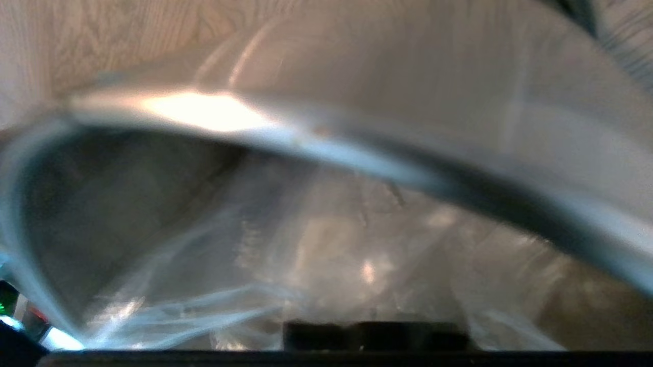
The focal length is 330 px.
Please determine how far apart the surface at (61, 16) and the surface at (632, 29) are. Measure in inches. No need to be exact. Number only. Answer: 24
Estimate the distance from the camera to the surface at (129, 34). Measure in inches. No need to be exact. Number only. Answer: 16
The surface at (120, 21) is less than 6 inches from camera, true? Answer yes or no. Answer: no
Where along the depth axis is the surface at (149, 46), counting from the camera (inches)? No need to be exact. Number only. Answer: 16
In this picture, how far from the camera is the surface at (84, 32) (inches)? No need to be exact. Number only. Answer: 17
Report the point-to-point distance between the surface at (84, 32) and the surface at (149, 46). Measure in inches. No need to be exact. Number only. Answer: 4
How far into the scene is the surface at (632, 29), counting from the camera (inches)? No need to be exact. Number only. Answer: 9
